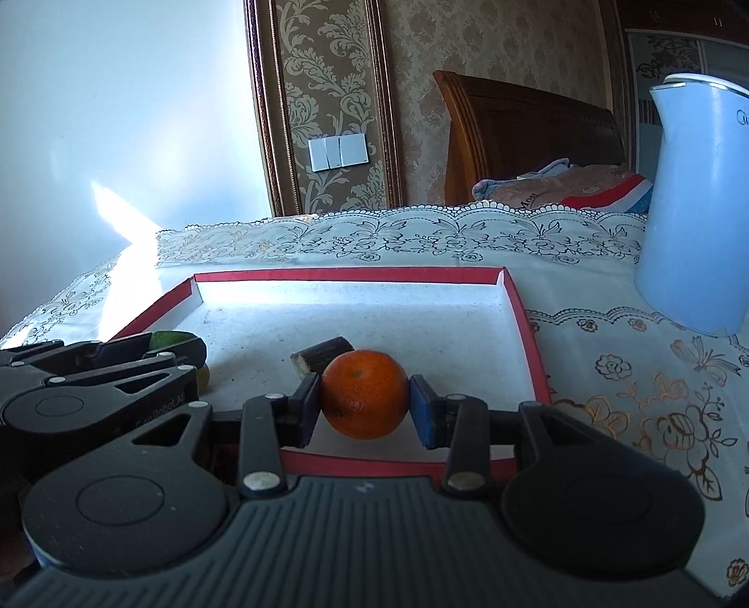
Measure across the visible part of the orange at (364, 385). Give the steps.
Physical size: about 3.6 cm
Edges: (364, 350), (364, 439)
Size in the image = 439 - 350 = 89 px
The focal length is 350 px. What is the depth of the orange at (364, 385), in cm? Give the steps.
Distance from the camera = focal length * physical size / size in the image = 350 * 3.6 / 89 = 14.2 cm
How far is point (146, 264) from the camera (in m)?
0.52
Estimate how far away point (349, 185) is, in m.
0.97
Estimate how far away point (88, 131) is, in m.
0.60
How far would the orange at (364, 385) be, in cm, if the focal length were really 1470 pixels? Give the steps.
Distance from the camera = focal length * physical size / size in the image = 1470 * 3.6 / 89 = 59.5 cm
